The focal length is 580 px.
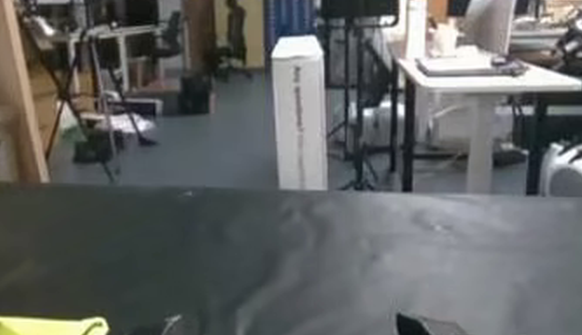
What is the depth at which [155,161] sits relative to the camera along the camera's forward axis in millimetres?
3931

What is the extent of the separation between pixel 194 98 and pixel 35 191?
483.0cm

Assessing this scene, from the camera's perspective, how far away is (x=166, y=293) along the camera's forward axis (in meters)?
0.45

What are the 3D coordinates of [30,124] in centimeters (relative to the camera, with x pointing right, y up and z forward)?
(-58.6, 9.5, 126.5)

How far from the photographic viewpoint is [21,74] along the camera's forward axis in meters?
1.22

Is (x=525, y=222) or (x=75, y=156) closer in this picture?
(x=525, y=222)

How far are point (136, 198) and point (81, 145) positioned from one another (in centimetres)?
370.0

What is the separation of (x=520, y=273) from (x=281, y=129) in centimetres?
88.3

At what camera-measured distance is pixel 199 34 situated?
6.69 meters

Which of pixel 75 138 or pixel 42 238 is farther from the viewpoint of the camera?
pixel 75 138

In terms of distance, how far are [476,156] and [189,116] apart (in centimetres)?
410.6

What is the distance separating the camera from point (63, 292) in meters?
0.46

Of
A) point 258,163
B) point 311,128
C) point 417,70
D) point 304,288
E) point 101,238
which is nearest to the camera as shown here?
point 304,288

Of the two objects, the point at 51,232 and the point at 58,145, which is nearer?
the point at 51,232

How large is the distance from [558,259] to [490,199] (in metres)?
0.15

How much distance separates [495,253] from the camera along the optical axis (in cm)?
50.9

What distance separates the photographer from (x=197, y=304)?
0.44 meters

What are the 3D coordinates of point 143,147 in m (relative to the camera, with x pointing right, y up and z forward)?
(-1.117, 0.148, 4.304)

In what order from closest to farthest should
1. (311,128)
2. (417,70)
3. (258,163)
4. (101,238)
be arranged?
(101,238), (311,128), (417,70), (258,163)

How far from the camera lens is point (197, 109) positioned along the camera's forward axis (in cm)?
548.7

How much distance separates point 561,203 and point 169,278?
1.378 ft

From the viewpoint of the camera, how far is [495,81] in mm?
1410

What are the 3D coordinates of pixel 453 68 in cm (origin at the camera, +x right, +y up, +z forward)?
(43.0, 25.9, 155.4)
